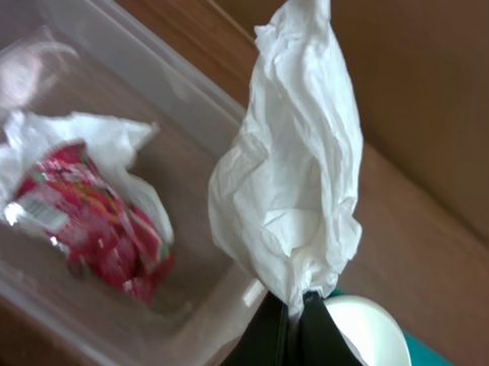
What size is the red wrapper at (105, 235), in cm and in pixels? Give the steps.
Real size ≈ 13.8 cm
Edges: (38, 162), (154, 289)
Size in pixels = √((154 - 38)² + (289 - 162)²) = 172 px
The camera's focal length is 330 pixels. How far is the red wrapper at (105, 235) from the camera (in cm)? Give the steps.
Depth = focal length · real size / size in pixels = 330 · 13.8 / 172 = 26.5 cm
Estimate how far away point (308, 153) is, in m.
0.086
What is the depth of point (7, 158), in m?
0.259
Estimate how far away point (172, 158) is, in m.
0.329
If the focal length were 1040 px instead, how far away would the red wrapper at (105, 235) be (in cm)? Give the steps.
Depth = focal length · real size / size in pixels = 1040 · 13.8 / 172 = 83.4 cm
